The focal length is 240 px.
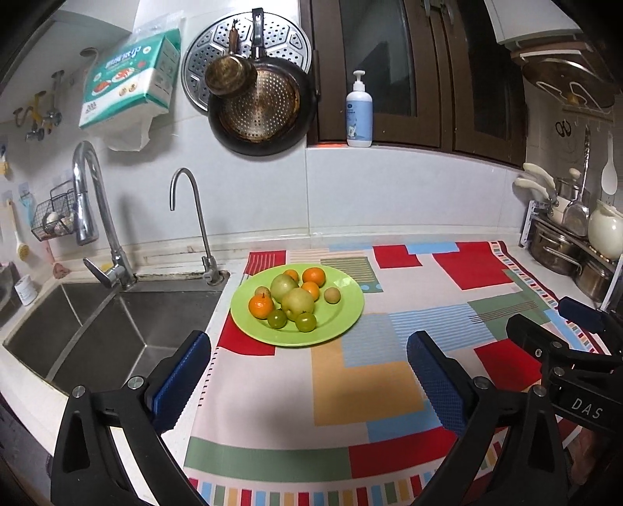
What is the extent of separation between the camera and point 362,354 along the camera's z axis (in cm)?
30.6

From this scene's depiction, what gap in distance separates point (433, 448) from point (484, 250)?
570 millimetres

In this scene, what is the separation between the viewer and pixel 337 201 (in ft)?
1.783

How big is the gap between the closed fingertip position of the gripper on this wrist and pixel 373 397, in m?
0.184

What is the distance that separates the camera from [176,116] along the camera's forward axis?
0.416m

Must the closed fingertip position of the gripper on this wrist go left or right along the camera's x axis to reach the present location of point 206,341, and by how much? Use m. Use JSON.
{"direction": "left", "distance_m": 0.049}

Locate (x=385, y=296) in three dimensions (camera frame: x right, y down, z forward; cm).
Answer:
(14.0, 5.8, 42.0)

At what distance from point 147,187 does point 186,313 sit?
13.77 inches

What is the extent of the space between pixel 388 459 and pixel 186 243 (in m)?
0.619

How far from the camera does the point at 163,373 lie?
7.2 cm

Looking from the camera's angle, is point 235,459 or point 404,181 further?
point 404,181

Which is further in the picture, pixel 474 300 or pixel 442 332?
pixel 474 300

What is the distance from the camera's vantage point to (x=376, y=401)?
23.8 cm

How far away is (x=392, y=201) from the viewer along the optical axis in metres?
0.545

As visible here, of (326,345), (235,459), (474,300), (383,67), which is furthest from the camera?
(383,67)

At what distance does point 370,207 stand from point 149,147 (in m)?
0.576

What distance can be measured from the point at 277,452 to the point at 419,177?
60.2 centimetres

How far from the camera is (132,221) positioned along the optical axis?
535 mm

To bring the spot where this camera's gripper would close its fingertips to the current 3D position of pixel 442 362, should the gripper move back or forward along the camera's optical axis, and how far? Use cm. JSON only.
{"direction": "back", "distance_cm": 5.3}

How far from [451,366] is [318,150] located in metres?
0.503

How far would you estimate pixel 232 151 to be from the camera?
474 mm

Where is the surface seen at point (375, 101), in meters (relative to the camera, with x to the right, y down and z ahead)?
(0.171, -0.417, 0.493)

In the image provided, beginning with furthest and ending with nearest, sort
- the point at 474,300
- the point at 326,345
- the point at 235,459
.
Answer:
the point at 474,300, the point at 326,345, the point at 235,459

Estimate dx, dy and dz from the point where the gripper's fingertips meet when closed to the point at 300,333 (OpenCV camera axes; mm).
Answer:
(-11, 64, 204)

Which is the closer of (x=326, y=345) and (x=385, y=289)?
(x=326, y=345)

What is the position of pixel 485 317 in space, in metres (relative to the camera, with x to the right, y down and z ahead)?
(0.318, 0.095, 0.336)

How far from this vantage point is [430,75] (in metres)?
0.432
